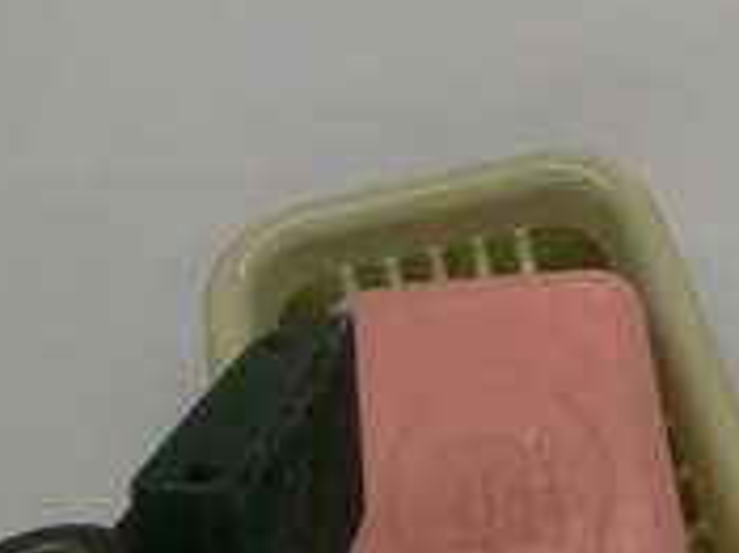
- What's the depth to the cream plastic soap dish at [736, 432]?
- 14.1 centimeters
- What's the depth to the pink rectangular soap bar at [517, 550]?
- 12.4 centimeters
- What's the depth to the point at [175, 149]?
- 23.3 centimeters
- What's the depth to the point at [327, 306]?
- 18.6 centimeters
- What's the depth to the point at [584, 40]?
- 23.0 centimeters
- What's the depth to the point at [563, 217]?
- 17.8 centimeters
